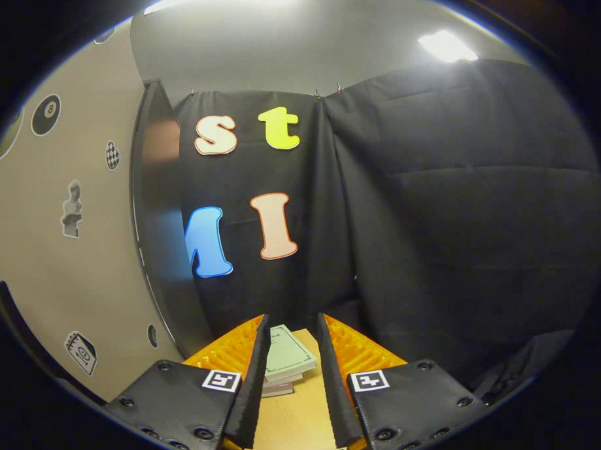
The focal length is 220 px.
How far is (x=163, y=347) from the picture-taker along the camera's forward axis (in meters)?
0.25

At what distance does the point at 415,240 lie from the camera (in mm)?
673

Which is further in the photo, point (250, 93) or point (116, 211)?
point (250, 93)

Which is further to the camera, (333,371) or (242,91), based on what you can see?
(242,91)

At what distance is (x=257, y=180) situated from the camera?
2.730 ft

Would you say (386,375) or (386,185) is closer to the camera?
(386,375)

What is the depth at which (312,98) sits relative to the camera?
0.96 m

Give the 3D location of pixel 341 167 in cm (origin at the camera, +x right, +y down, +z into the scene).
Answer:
(18.4, -29.5, 90.0)

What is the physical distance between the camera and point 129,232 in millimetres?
241

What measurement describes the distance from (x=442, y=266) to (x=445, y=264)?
0.01 metres

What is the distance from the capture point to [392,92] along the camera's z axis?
2.137 feet

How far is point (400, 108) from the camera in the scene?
0.64m

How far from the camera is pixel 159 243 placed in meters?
0.33

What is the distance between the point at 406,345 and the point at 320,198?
842 millimetres

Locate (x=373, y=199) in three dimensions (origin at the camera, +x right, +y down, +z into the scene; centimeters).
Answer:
(29.2, -11.6, 79.1)

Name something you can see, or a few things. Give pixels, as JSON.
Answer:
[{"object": "wooden desk", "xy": [299, 415]}, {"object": "door", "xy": [64, 239]}]

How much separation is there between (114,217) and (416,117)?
0.92 meters

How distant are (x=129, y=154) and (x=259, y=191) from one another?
611 millimetres
